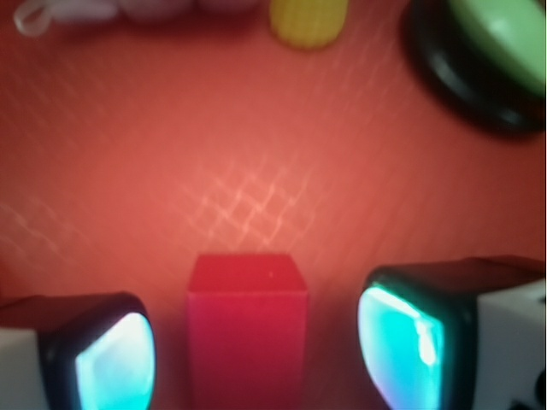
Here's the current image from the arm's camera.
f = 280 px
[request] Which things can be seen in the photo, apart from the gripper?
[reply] There is a red block, a yellow ridged object, a green and black rounded object, and a pinkish row of rounded shapes with a small loop at its end.
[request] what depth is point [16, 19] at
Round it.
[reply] 3 in, roughly.
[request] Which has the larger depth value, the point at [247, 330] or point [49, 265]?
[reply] It's point [49, 265].
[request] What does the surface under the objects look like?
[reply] It is a reddish-orange surface with a patch of faint, shiny crisscross lines.
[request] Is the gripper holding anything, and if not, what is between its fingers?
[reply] The gripper doesn't appear to be holding anything; its open fingers are on either side of a red block.
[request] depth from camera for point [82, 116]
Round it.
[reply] About 4 in.
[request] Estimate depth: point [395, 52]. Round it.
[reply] Somewhere near 5 in.
